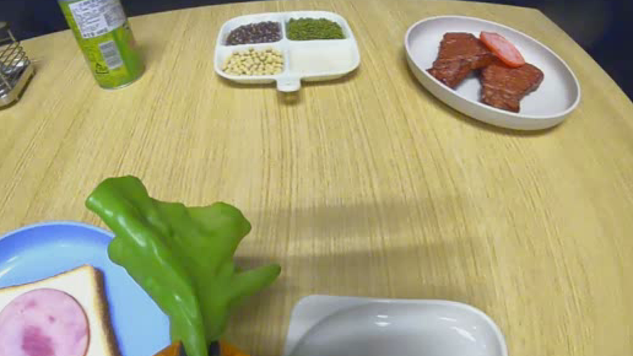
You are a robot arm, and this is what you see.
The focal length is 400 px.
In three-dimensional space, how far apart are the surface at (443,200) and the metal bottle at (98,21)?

The vector from the surface at (443,200) to the metal bottle at (98,21) has a length of 388 millimeters.

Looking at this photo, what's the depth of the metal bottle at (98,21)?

In this image, the depth of the metal bottle at (98,21) is roughly 351 millimeters.

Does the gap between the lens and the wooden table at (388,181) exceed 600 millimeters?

no

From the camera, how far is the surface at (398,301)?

By my estimate, the surface at (398,301) is 236 millimeters from the camera.

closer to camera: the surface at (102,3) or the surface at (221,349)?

Comparing how far the surface at (102,3) and the surface at (221,349) are from the camera, the nearer is the surface at (221,349).

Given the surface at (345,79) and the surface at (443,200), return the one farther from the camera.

Of the surface at (345,79) and the surface at (443,200), the camera is farther from the surface at (345,79).

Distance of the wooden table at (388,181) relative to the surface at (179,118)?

The direct distance between the surface at (179,118) and the wooden table at (388,181) works out to 217 millimeters.

